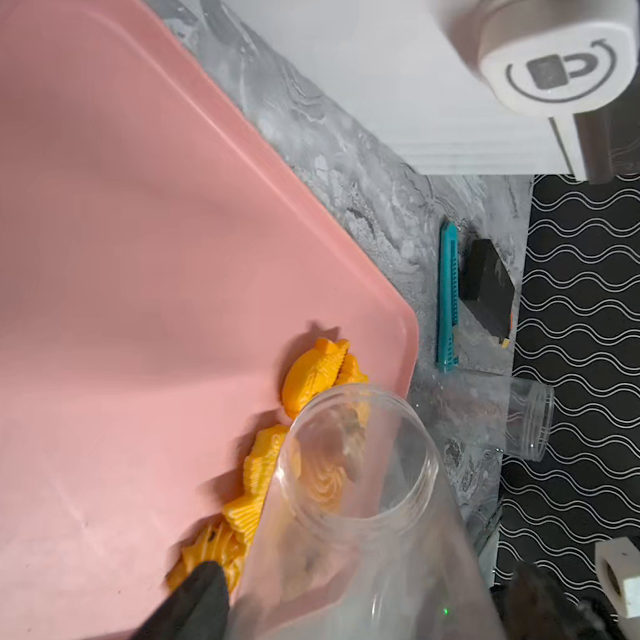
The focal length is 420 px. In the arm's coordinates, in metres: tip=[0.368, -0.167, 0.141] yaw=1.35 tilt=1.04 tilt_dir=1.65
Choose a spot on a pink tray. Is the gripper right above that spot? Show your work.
Pink tray: pixel (95, 270)
Where the gripper would land: (97, 458)
Gap right in the picture ≈ 0.008 m
Gap up in the picture ≈ 0.065 m
Picture right, in the arm's axes = (cos(yaw), sin(yaw)) = (cos(1.35), sin(1.35)) = (0.219, 0.976)
Picture up, in the arm's axes = (-sin(yaw), cos(yaw)) = (-0.976, 0.219)
Move = gap right · picture right + gap up · picture up = 0.008 · (0.219, 0.976) + 0.065 · (-0.976, 0.219) = (-0.062, 0.022) m
Goal = tip + move = (0.368, -0.167) + (-0.062, 0.022) = (0.306, -0.145) m
Length of the move = √((-0.062)² + 0.022²) = 0.066 m
Lined up (within 0.02 m)? 0.066 ≥ 0.02, so no
